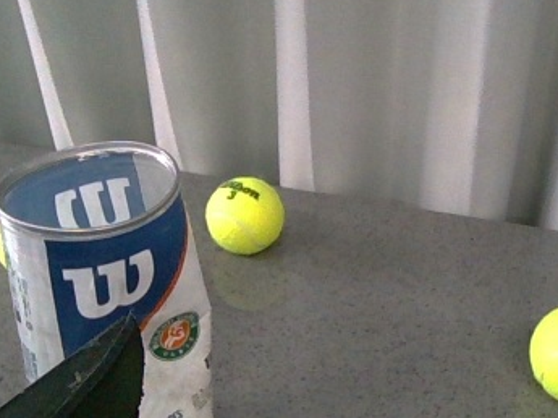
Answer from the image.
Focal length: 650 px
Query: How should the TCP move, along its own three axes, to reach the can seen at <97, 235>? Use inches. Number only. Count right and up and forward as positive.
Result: (-4.1, -2.6, 5.0)
